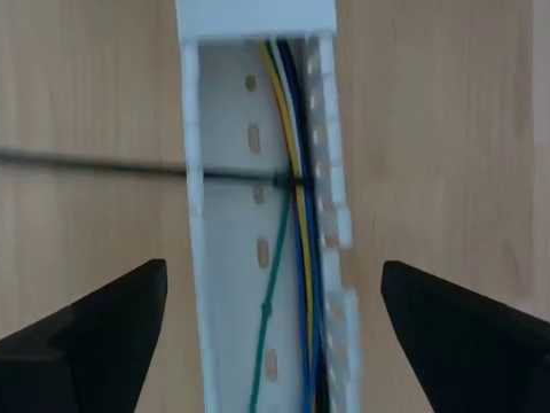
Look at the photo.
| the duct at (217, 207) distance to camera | 0.163 metres |
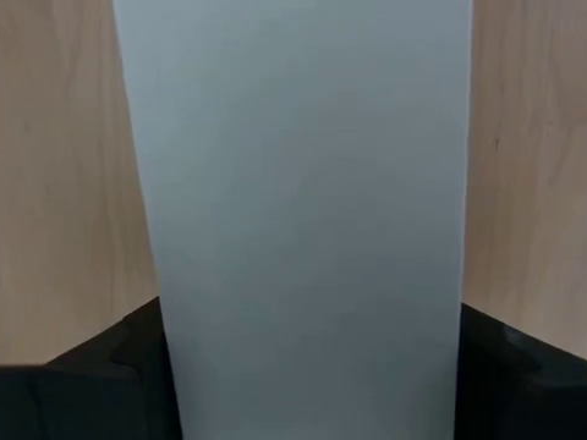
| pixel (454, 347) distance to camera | 0.070 metres |
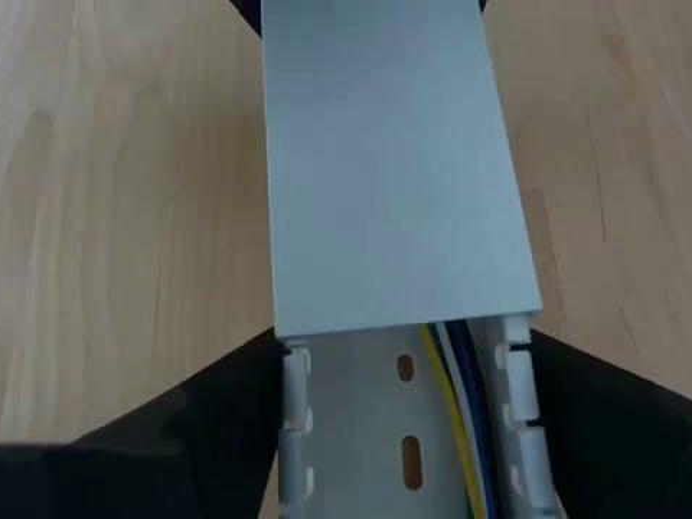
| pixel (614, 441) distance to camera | 0.068 metres |
